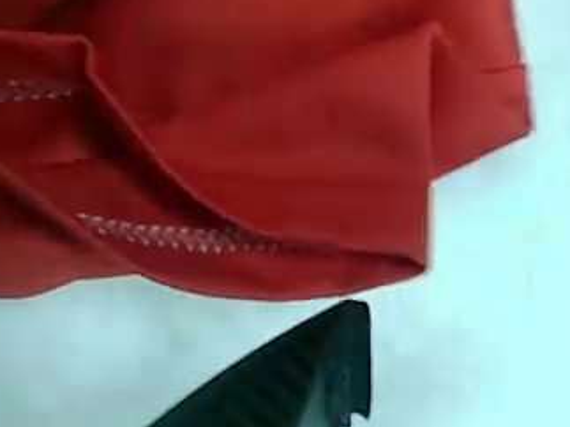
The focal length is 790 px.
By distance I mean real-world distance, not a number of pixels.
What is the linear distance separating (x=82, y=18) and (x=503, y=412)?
0.120m

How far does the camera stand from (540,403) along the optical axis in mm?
173

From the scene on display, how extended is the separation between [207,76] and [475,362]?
0.276 ft

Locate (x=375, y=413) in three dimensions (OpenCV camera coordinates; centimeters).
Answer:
(2.0, 4.6, 18.0)

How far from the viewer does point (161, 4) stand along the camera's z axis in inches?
5.81

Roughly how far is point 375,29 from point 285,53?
1.8 centimetres

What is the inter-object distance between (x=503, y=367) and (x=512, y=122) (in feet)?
0.185

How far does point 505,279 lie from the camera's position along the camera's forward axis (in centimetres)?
16.9

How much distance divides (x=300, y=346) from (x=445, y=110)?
5.7cm

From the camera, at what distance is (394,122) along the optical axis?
0.489 feet

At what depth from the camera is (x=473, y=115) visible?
15.2cm

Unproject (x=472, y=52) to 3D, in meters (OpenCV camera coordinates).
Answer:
(0.036, -0.031, 0.150)

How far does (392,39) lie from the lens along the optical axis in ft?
0.485

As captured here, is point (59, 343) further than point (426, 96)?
Yes

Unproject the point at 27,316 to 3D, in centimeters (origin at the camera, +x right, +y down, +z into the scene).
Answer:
(-5.6, 2.3, 18.8)

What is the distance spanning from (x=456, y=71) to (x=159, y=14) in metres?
0.055

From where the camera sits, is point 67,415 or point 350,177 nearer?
point 350,177

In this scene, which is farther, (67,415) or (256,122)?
(67,415)

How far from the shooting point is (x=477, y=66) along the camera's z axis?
0.493 ft

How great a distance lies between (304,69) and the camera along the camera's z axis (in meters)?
0.152

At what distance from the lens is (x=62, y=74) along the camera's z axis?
155 millimetres
